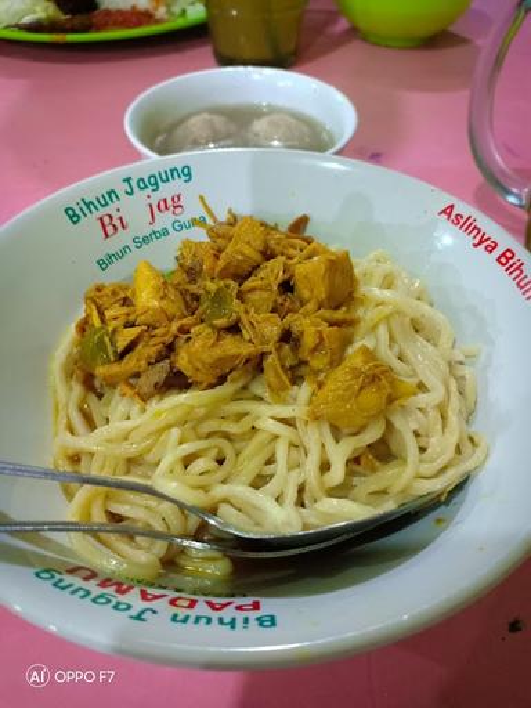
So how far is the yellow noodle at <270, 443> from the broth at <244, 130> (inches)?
7.4
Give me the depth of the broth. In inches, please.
18.8
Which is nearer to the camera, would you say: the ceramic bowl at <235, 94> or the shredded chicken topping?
shredded chicken topping
